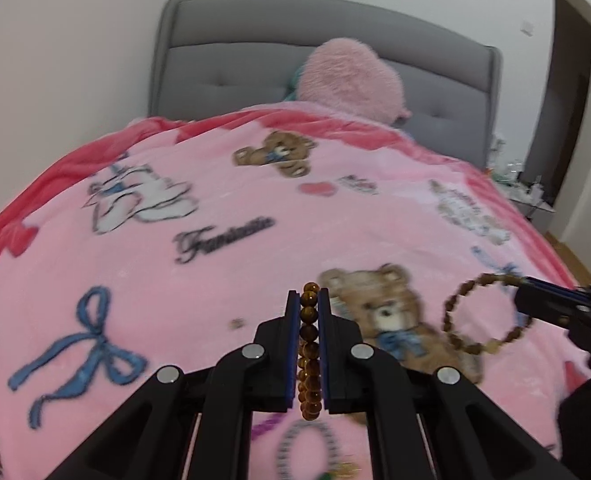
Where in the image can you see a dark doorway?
(569,91)

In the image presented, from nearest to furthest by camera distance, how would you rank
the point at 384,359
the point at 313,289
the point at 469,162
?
the point at 384,359
the point at 313,289
the point at 469,162

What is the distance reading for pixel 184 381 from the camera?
0.068m

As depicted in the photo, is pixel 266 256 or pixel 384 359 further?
pixel 266 256

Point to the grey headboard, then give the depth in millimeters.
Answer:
[236, 51], 901 millimeters

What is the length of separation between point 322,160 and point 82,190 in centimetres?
56.8

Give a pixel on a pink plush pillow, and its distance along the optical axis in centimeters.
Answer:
(351, 78), 79.1 centimeters

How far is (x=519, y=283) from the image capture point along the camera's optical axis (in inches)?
4.97

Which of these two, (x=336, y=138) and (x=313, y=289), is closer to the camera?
(x=313, y=289)

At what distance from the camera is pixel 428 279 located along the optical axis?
371 mm

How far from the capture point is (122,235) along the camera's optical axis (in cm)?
34.9

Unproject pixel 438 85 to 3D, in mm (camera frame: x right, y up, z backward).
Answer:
(596, 655, -903)

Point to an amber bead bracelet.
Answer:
(308, 349)

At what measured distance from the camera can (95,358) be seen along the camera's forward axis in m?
0.202

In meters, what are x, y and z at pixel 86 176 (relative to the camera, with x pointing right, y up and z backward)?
(-0.476, 0.139, -0.472)

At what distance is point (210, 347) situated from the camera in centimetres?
25.9

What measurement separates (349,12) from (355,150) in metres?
0.691

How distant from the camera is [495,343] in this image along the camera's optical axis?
272mm

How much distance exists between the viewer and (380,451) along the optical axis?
0.145 ft

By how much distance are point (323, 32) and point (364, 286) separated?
1025 millimetres

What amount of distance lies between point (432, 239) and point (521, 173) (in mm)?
1256
